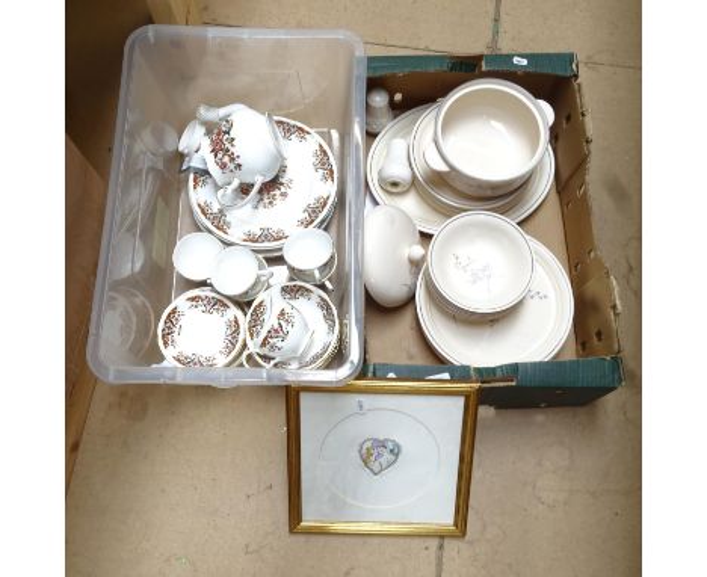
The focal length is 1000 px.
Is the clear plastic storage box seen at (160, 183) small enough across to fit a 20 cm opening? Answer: no
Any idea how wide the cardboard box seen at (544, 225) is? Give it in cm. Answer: about 39.1 cm
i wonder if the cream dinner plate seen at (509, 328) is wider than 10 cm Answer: yes
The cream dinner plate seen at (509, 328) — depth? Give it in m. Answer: about 1.633 m
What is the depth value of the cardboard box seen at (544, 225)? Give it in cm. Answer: about 172.6 cm
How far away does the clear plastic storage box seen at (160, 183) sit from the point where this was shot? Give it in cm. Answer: about 170.8 cm
